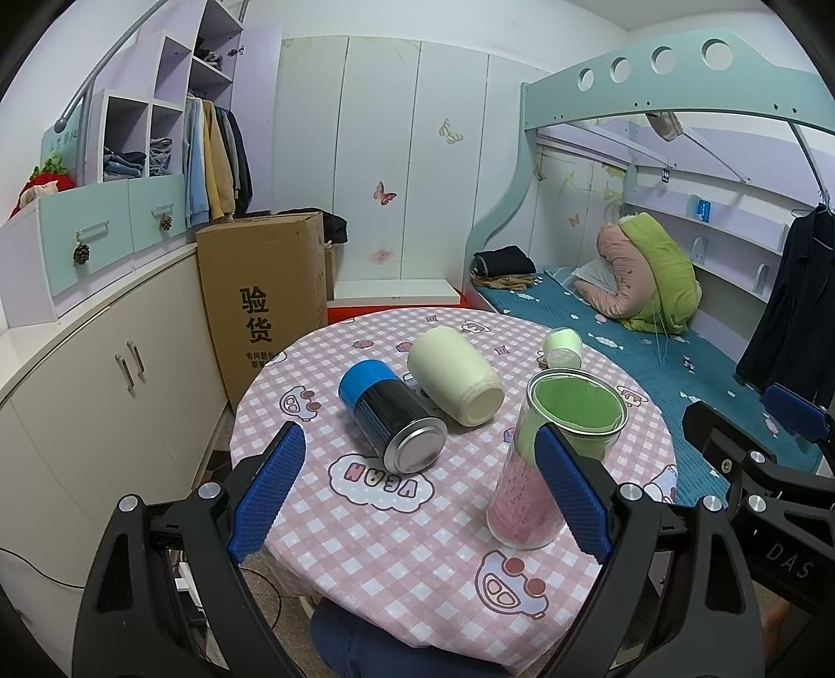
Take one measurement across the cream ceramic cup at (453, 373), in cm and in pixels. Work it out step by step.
Actual size ≈ 12.3 cm
Edges: (416, 337), (494, 414)
Apparent size = √((494 - 416)² + (414 - 337)²) = 110 px
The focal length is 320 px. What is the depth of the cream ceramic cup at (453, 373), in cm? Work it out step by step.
Depth = focal length · actual size / apparent size = 320 · 12.3 / 110 = 35.8 cm
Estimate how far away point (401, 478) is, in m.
0.28
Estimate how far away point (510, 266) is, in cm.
164.0
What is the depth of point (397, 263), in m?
1.82
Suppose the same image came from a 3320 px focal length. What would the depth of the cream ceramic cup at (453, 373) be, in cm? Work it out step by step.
Depth = focal length · actual size / apparent size = 3320 · 12.3 / 110 = 371.2 cm
